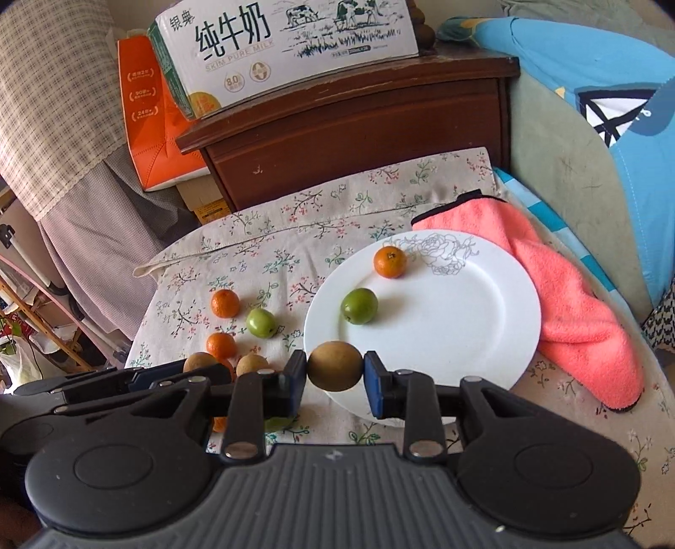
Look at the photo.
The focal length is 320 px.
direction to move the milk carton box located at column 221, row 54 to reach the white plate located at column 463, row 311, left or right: right
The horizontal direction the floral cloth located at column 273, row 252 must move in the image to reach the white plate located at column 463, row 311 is right.
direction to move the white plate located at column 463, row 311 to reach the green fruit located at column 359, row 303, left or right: left
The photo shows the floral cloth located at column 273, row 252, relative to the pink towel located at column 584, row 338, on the left.
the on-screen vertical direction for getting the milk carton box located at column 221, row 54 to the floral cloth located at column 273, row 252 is down
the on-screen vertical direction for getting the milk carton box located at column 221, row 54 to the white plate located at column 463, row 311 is down
